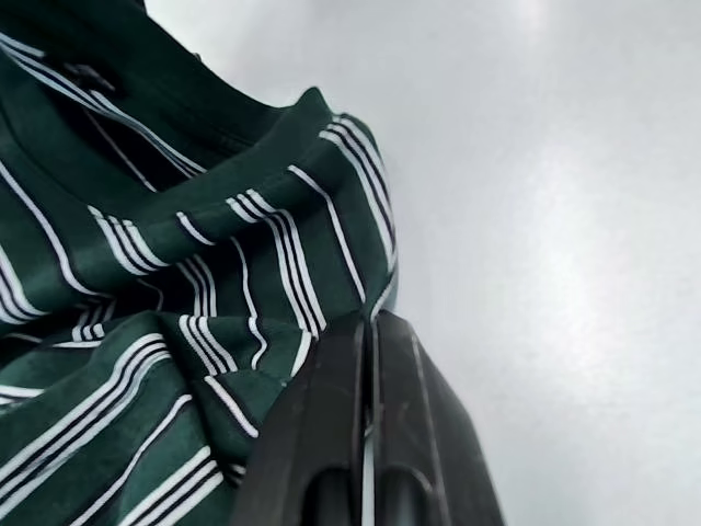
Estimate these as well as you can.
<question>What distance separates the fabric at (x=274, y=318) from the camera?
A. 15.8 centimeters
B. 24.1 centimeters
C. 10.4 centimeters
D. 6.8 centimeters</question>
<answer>C</answer>
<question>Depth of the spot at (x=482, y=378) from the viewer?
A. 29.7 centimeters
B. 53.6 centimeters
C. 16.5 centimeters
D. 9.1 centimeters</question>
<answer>D</answer>
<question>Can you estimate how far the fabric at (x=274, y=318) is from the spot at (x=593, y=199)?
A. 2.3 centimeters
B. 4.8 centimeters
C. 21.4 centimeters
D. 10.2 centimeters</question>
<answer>D</answer>
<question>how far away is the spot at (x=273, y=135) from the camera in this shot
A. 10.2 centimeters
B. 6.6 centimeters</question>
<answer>A</answer>
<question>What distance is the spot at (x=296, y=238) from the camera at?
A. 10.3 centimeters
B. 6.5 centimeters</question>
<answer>A</answer>
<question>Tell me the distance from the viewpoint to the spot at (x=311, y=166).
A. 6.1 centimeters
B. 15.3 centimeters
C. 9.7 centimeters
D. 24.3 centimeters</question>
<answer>C</answer>
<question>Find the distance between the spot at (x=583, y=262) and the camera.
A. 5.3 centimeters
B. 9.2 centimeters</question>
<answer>B</answer>
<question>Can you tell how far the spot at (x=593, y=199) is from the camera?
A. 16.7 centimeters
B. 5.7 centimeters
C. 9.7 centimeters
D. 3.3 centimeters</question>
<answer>C</answer>
